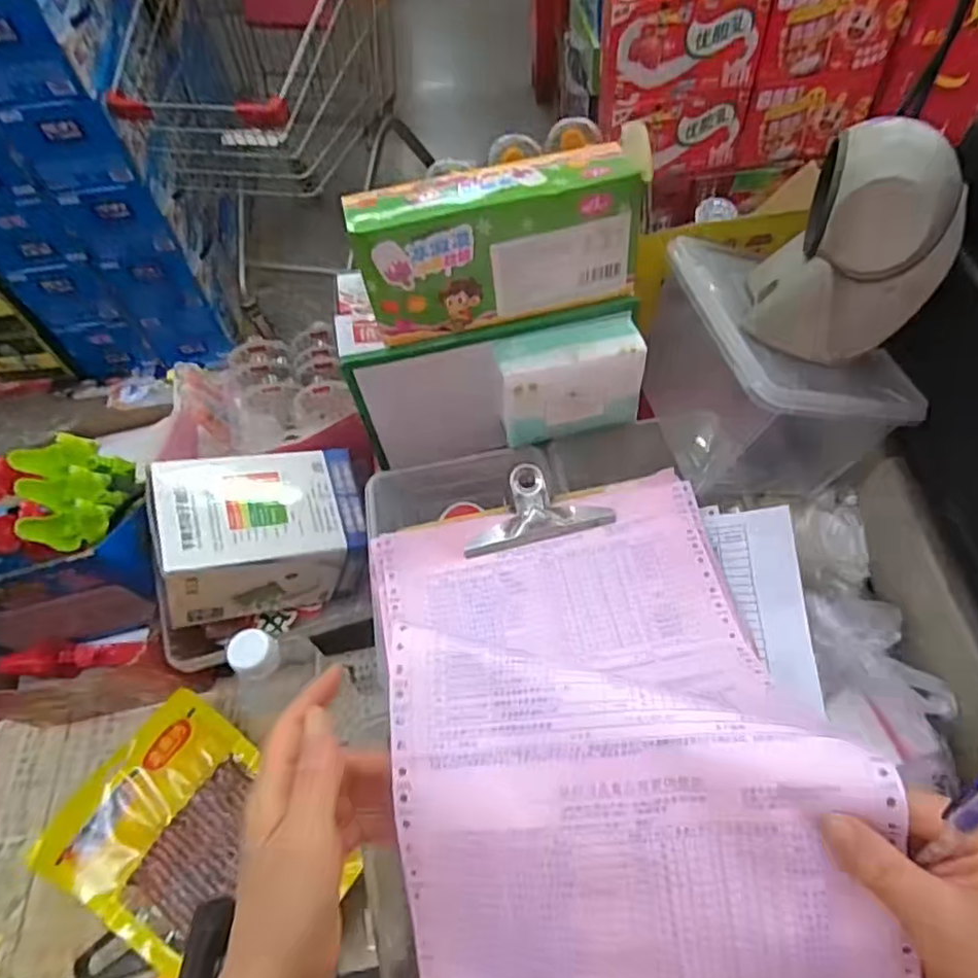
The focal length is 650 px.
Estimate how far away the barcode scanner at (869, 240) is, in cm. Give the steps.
Opposite edges: (937, 129), (795, 357)
Real size ≈ 18.2 cm
Apparent size = √((937 - 795)² + (357 - 129)²) = 269 px
Depth = focal length · real size / apparent size = 650 · 18.2 / 269 = 44.0 cm
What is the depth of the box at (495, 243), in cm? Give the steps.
Opposite edges: (353, 265), (645, 203)
Real size ≈ 22.5 cm
Apparent size = √((645 - 353)² + (265 - 203)²) = 299 px
Depth = focal length · real size / apparent size = 650 · 22.5 / 299 = 48.9 cm
